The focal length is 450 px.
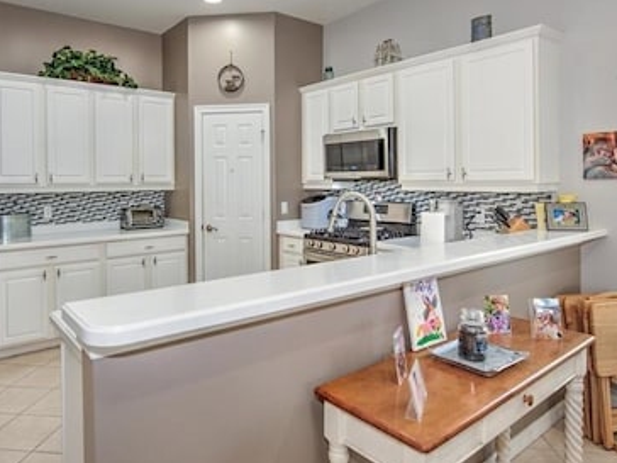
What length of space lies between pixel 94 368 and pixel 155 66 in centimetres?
438

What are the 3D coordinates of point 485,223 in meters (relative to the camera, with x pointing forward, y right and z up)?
(3.44, 1.32, 0.08)

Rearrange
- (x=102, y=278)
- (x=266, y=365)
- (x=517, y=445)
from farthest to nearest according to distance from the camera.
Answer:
(x=102, y=278)
(x=517, y=445)
(x=266, y=365)

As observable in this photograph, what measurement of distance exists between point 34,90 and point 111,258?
159 cm

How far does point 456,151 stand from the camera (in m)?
3.19

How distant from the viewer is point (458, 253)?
6.49ft

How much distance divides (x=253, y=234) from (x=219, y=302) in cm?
315

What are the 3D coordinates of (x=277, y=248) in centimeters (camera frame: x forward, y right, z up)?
(437, -31, -14)

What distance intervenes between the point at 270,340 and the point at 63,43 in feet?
13.6

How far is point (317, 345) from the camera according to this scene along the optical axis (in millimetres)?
1520

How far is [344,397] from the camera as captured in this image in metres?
1.43

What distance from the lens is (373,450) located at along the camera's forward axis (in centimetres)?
135

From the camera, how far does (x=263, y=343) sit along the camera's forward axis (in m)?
1.38

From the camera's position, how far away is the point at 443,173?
3.29 metres

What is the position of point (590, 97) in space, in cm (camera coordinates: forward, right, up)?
(279, 175, 85)

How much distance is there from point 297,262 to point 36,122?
257 centimetres

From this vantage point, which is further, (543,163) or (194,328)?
(543,163)

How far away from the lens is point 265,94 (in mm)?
4252

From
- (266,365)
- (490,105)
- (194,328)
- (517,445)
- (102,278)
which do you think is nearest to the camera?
(194,328)

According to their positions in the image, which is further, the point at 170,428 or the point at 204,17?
the point at 204,17

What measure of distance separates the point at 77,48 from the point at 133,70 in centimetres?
57

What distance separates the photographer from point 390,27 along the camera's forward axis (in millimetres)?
3942

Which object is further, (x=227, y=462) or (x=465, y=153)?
(x=465, y=153)
